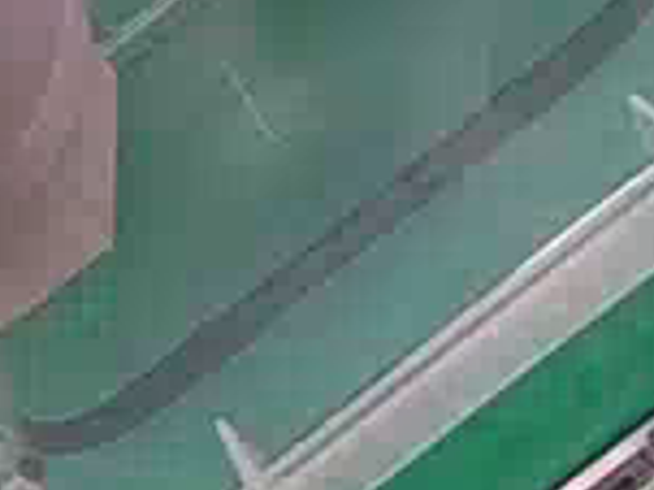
Please report the distance between the lens and the point at (x=426, y=223).
[A] 181 millimeters [B] 43 millimeters [C] 21 millimeters [D] 88 millimeters
Answer: [A]
At what distance from the camera does the point at (x=530, y=357) appear?
[A] 176 millimeters [B] 367 millimeters [C] 85 millimeters
Answer: [A]
Tell me the distance from the viewpoint to the point at (x=301, y=284).
[A] 973 millimeters [B] 324 millimeters [C] 562 millimeters [D] 187 millimeters
Answer: [D]
closest to cam between the point at (x=305, y=2) and the point at (x=625, y=54)?
[A] the point at (x=305, y=2) [B] the point at (x=625, y=54)
Answer: [B]
distance camera the point at (x=132, y=145)
[A] 337 millimeters [B] 158 millimeters [C] 491 millimeters [D] 231 millimeters
Answer: [D]
So how far is the point at (x=625, y=54) from the point at (x=127, y=297)?
[A] 195 millimeters [B] 114 millimeters
Answer: [B]
I need to know if the point at (x=127, y=297) is closer than 100 millimeters to the camera.
[A] No [B] Yes
Answer: [A]
